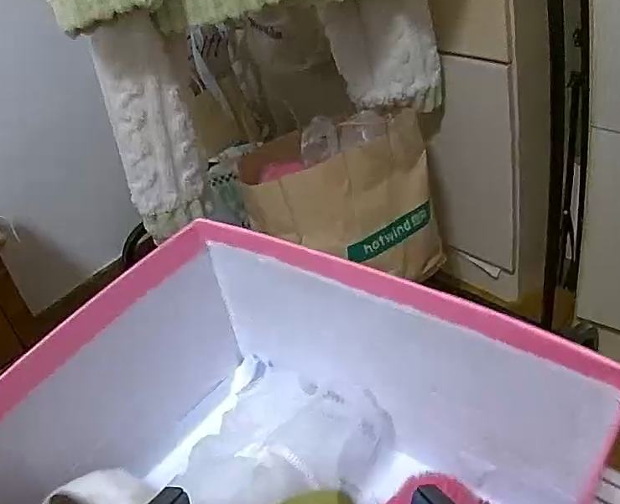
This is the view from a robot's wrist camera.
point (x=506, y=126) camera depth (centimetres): 107.8
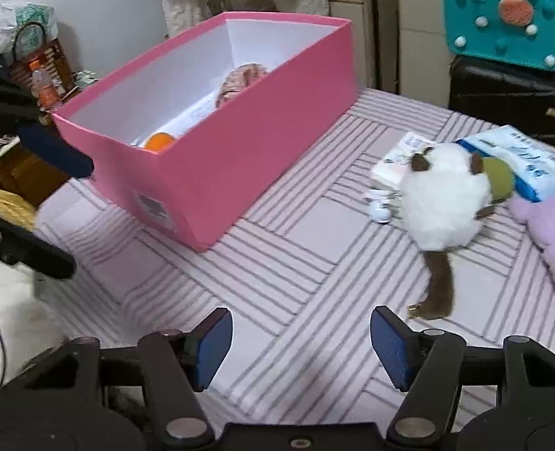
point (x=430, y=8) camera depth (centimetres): 91.4
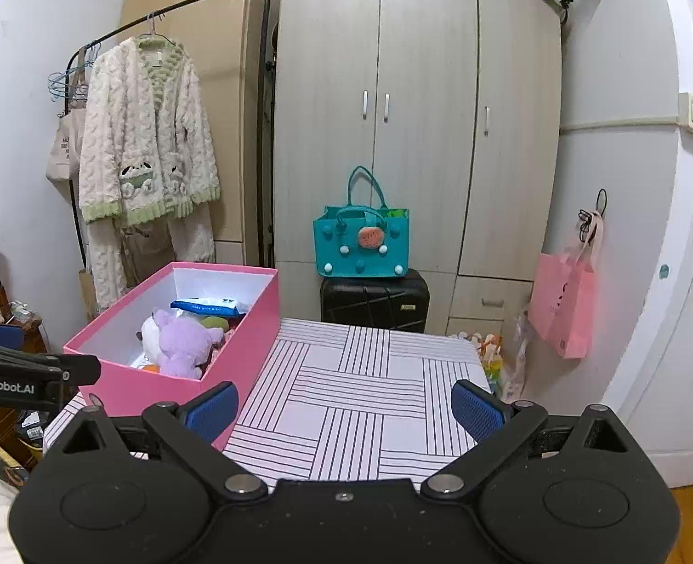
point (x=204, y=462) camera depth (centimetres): 5.8
